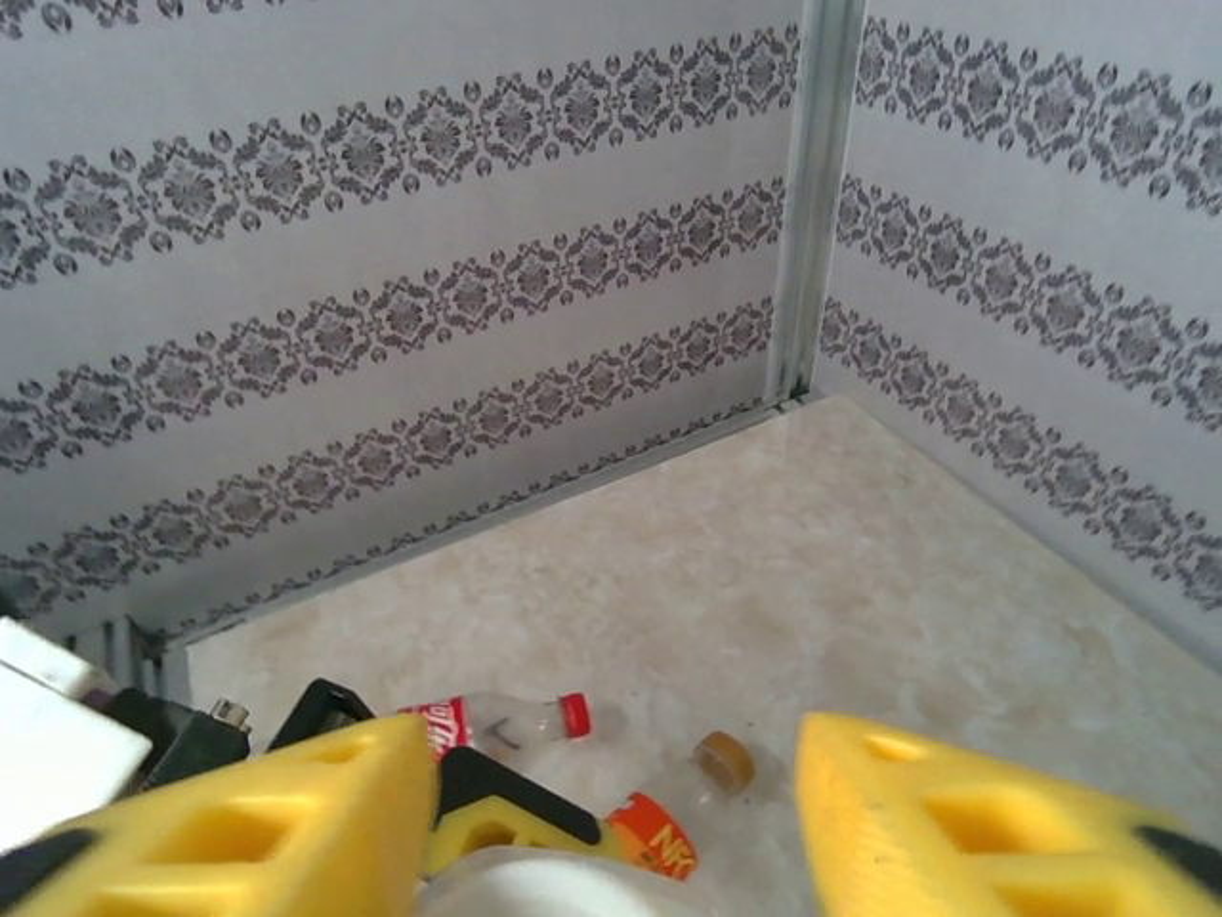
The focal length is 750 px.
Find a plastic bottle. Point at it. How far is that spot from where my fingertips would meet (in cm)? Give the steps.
Where the fingertips would meet: at (616, 750), depth: about 9.3 cm
Plastic bottle: at (663, 826), depth: about 44.9 cm
Forward = object depth - fingertip depth = 44.9 - 9.3 = 35.6 cm
Right of the fingertips: about 3.1 cm
Down from the fingertips: about 18.0 cm
Distance = sqrt(forward^2 + right^2 + down^2) = sqrt(35.6^2 + 3.1^2 + 18.0^2) = 40.0 cm
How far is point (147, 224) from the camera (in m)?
0.499
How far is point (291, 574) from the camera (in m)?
0.718
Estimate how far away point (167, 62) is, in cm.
45.6
